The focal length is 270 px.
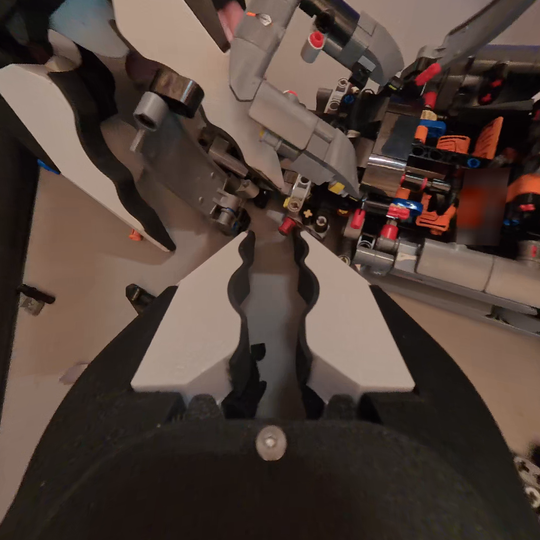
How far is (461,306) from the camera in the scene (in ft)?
0.438

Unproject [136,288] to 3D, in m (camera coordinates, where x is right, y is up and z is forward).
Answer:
(-0.080, -0.010, 0.161)

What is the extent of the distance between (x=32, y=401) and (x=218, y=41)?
209mm

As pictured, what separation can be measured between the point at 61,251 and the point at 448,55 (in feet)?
0.803

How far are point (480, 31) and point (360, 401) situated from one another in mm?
152

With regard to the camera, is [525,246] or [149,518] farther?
[525,246]

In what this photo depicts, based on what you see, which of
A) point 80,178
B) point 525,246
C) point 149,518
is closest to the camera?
point 149,518

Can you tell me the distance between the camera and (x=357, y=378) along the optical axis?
6.6 centimetres

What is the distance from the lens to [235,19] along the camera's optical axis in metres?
0.112

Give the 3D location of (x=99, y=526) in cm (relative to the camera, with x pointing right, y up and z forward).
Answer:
(-2.6, -3.8, 4.2)

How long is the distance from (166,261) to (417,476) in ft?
0.516

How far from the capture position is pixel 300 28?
7.68 inches

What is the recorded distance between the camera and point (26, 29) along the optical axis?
9.5 centimetres

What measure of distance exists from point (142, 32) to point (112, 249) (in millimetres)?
122

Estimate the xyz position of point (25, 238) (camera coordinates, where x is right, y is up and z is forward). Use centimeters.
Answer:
(-16.5, 2.2, 18.2)

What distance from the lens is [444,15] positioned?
0.600 ft

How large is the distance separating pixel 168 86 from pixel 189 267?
9.7 cm

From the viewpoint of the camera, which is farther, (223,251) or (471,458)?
(223,251)

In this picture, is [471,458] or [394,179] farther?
[394,179]

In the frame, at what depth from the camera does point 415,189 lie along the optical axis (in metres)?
0.124

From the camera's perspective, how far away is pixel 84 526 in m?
0.042

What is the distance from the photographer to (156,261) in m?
0.170

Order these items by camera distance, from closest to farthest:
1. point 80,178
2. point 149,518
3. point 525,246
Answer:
point 149,518, point 525,246, point 80,178
